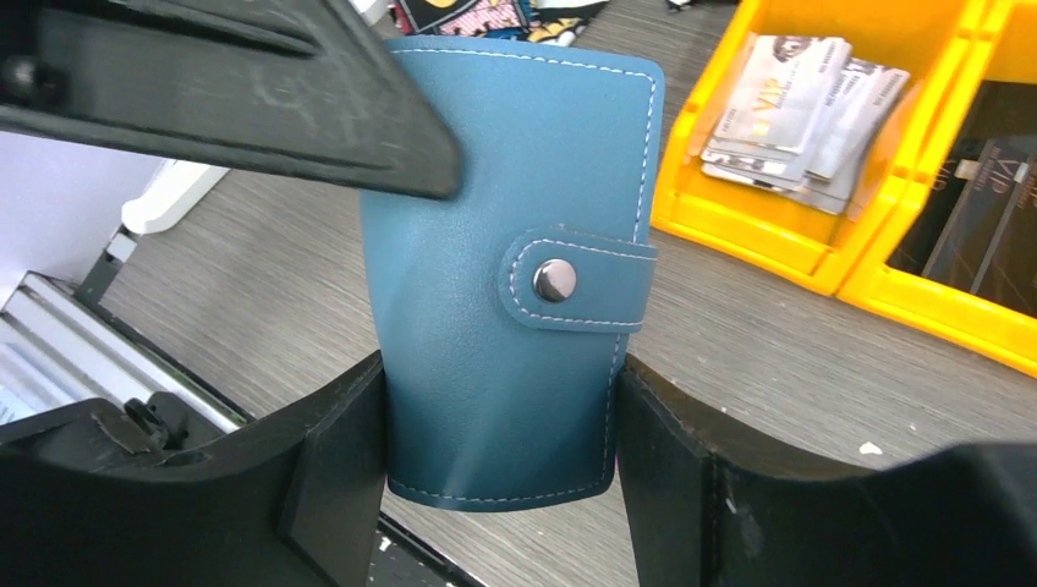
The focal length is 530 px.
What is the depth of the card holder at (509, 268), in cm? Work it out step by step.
Real span ≈ 10.4 cm
Edge pixels: (494, 510), (517, 42)
Span in pixels = √((517 − 494)² + (510 − 42)²) = 469 px
Depth = focal length × real span ÷ span in pixels = 530 × 10.4 ÷ 469 = 11.8 cm
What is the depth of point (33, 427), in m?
0.276
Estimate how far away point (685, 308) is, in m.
0.352
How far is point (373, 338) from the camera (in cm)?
40.0
